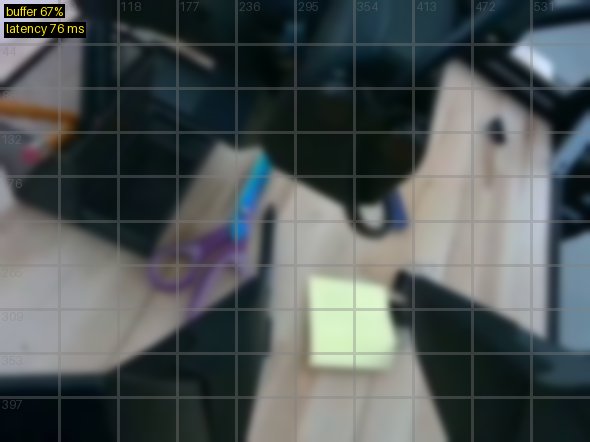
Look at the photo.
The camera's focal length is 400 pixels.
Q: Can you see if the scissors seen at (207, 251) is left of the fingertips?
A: yes
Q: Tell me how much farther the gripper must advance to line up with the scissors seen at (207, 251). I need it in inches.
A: 7.9 inches
